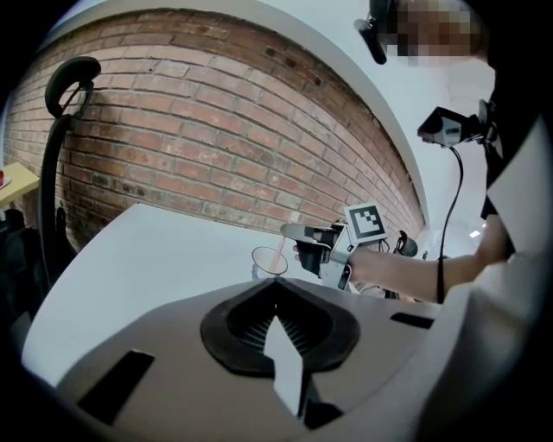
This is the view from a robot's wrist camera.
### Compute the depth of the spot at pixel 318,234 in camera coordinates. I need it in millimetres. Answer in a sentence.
The z-distance from the camera to the spot at pixel 318,234 is 218 millimetres.

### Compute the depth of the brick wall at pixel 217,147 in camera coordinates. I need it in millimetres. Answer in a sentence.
The z-distance from the camera to the brick wall at pixel 217,147 is 350 millimetres.

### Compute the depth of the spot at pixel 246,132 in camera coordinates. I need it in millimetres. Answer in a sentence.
The z-distance from the camera to the spot at pixel 246,132 is 357 millimetres.

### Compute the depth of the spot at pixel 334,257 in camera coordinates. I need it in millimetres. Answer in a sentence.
The z-distance from the camera to the spot at pixel 334,257 is 190 millimetres.

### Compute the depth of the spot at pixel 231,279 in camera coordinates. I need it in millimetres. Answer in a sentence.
The z-distance from the camera to the spot at pixel 231,279 is 281 millimetres.

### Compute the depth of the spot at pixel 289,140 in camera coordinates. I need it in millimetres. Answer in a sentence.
The z-distance from the camera to the spot at pixel 289,140 is 405 millimetres.

